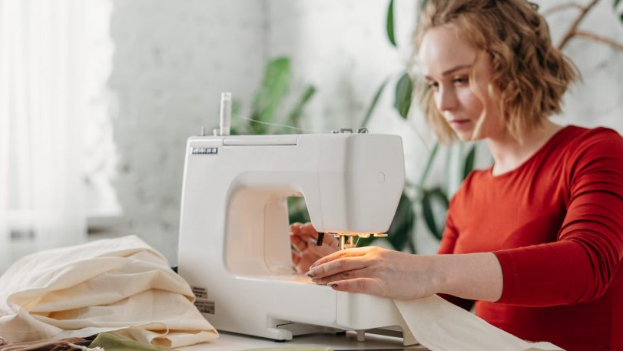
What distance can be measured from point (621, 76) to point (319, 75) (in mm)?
1468

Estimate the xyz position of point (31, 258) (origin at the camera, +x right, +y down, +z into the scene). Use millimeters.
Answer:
(-590, 174, 1646)

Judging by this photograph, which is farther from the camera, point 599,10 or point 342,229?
point 599,10

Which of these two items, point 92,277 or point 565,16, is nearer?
point 92,277

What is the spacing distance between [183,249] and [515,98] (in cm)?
82

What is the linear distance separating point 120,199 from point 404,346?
2195 mm

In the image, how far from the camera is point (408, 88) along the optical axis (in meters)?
2.78

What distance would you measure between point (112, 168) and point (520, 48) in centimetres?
200

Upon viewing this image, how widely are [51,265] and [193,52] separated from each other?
2154 millimetres

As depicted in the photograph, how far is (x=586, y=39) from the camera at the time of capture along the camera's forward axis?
2514mm

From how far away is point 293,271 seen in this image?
160 centimetres

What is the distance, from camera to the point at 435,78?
1.83 metres

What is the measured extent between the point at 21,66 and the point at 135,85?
0.53 m

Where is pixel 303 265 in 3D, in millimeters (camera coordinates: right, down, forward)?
(-16, 191, 1673)

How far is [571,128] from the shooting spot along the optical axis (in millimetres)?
1790

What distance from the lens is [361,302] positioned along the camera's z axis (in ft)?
4.25

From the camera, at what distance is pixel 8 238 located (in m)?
2.88

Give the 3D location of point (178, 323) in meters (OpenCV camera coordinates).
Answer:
(-0.23, 0.25, 1.33)

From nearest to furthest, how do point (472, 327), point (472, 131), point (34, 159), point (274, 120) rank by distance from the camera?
point (472, 327)
point (472, 131)
point (34, 159)
point (274, 120)

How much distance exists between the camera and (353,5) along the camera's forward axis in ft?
11.1

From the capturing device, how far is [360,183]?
1339mm

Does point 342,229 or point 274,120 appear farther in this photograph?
point 274,120

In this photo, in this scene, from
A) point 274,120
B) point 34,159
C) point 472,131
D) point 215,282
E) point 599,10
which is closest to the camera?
point 215,282
